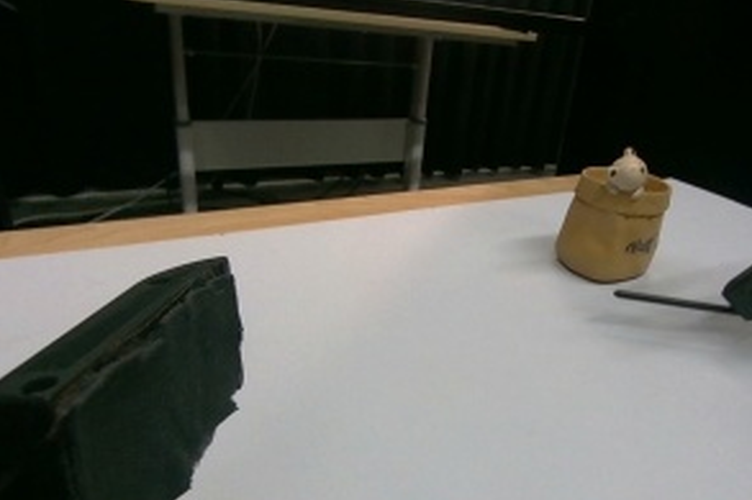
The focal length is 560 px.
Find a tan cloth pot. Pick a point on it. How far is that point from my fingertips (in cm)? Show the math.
Where the fingertips would meet: at (506, 299), depth ≈ 11.4 cm
Tan cloth pot: at (609, 237), depth ≈ 43.3 cm
Ahead = object depth − fingertip depth = 43.3 − 11.4 = 31.9 cm
Right of the fingertips ≈ 10.7 cm
Down from the fingertips ≈ -2.7 cm
Total distance = √(ahead² + right² + down²) = √(31.9² + 10.7² + (-2.7)²) = 33.8 cm
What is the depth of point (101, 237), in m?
0.447
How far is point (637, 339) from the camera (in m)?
0.379
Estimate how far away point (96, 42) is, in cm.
182.1
